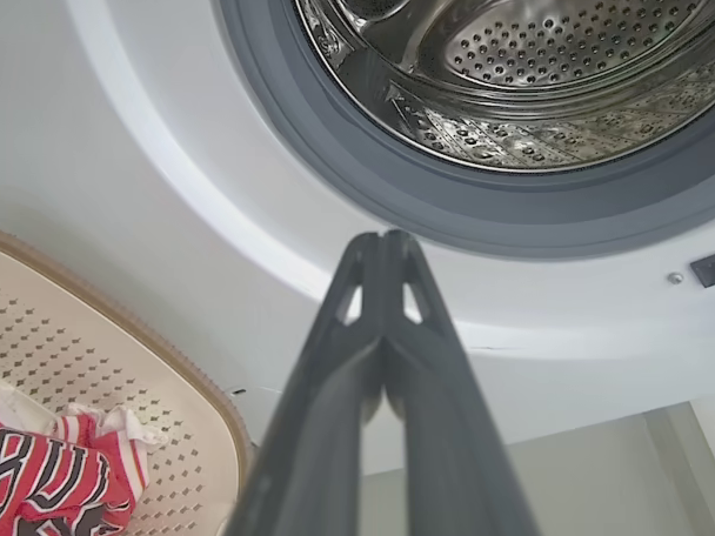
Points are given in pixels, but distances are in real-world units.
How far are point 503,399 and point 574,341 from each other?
3.12 inches

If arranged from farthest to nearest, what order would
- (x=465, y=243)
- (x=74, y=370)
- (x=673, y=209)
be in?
(x=74, y=370) → (x=465, y=243) → (x=673, y=209)

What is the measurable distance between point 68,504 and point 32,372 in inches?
5.38

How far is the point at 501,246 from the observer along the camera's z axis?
37.5cm

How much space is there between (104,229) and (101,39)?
0.487ft

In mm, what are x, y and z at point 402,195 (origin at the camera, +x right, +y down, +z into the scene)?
(29, -47, 370)

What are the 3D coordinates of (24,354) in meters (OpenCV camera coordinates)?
(-0.252, 0.065, 0.457)

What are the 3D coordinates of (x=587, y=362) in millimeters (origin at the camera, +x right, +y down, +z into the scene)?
(159, 65, 399)

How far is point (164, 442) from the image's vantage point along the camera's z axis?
19.06 inches

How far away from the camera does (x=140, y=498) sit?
1.634ft

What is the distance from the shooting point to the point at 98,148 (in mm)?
379

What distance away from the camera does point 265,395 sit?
531 mm

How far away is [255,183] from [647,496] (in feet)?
4.575

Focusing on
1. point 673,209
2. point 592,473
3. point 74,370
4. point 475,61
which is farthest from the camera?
point 592,473

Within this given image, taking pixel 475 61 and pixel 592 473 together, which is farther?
pixel 592 473

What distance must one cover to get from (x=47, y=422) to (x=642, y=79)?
2.260ft

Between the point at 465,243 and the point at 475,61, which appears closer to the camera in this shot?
the point at 465,243

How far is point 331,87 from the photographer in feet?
1.295

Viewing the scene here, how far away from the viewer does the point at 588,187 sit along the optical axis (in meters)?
0.374

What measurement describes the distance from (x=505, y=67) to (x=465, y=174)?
0.329 metres

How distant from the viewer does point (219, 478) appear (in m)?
0.460

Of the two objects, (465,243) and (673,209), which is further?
(465,243)

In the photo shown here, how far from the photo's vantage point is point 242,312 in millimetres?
458
